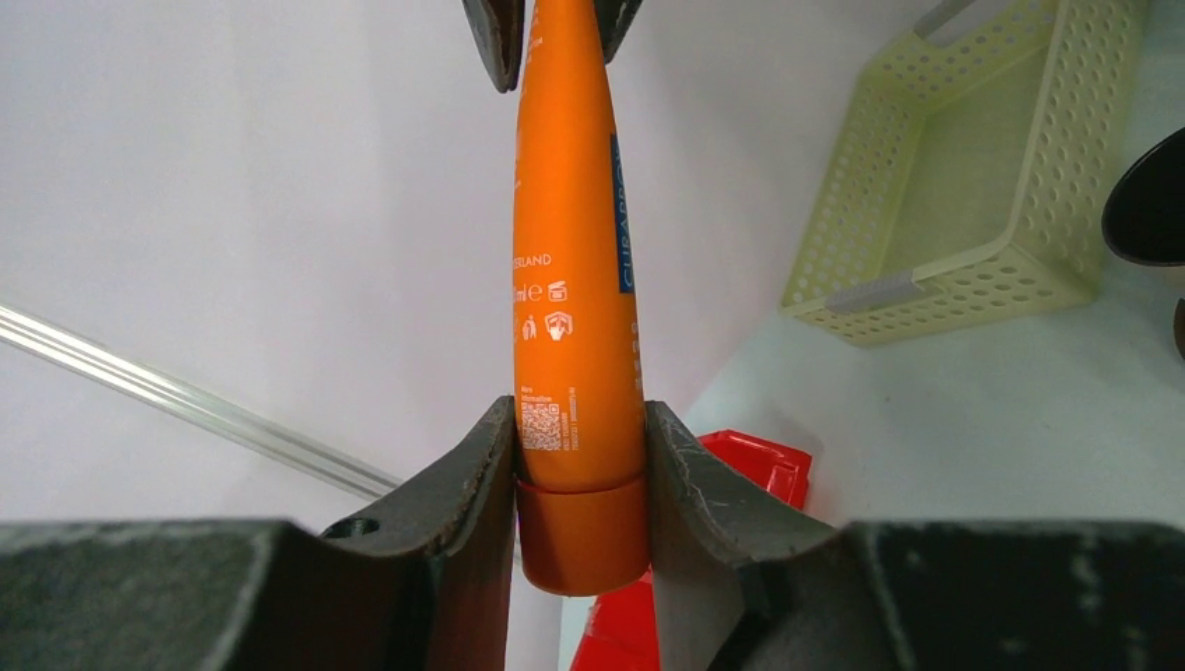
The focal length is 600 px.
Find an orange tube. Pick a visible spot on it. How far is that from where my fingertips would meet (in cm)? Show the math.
Where the fingertips would meet: at (590, 413), depth ≈ 14.9 cm
Orange tube: at (573, 280), depth ≈ 11.8 cm
Ahead = object depth - fingertip depth = 11.8 - 14.9 = -3.1 cm
Right of the fingertips ≈ -0.3 cm
Down from the fingertips ≈ -3.0 cm
Straight-line distance = √(ahead² + right² + down²) = √((-3.1)² + (-0.3)² + (-3.0)²) = 4.3 cm
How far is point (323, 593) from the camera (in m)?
0.041
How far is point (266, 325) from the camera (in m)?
0.743
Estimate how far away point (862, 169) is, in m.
0.561
